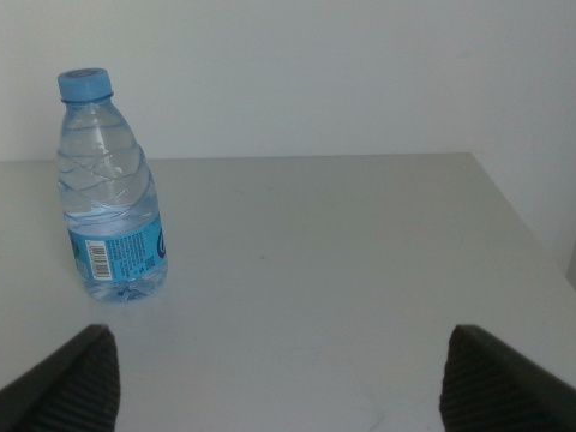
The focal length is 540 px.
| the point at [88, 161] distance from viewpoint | 346 mm |
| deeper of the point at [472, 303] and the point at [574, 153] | The point at [574, 153] |
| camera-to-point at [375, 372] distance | 335 mm |
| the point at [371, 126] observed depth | 621 mm |
